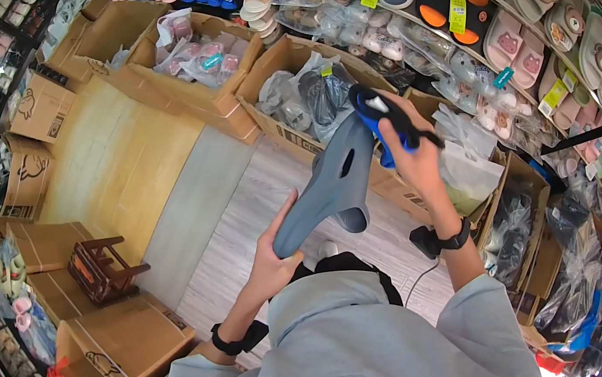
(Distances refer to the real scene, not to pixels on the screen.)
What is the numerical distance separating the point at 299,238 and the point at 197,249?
4.794ft

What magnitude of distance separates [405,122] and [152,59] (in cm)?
139.0

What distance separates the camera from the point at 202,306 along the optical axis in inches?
60.63

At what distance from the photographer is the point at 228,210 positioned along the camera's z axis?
163.5 cm

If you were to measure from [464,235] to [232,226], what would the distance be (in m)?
1.449

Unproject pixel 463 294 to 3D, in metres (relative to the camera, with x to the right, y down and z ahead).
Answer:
(0.282, 0.179, 0.368)

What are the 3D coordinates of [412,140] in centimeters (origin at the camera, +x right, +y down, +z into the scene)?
(14.1, -6.0, 31.2)

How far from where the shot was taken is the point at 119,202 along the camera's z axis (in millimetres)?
1674

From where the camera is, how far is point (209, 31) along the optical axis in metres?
1.137

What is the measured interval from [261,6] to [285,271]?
979 mm

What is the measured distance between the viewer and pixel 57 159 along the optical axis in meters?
1.809

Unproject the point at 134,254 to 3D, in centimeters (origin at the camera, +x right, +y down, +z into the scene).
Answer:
(-121.0, 48.5, 163.7)

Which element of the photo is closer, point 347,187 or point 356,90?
point 356,90

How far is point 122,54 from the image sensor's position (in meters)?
1.333

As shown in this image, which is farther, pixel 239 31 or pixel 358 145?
pixel 239 31

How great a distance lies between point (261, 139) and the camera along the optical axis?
163.7 cm

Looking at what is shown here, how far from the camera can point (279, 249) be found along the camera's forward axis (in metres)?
0.363

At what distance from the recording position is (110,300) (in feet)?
4.009

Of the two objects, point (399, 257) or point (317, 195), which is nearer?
point (317, 195)

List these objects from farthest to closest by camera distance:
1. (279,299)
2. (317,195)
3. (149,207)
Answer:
1. (149,207)
2. (279,299)
3. (317,195)

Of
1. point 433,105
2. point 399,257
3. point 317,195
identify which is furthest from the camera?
point 399,257

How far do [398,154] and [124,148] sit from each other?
2.042 metres

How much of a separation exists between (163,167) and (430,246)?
1.775 m
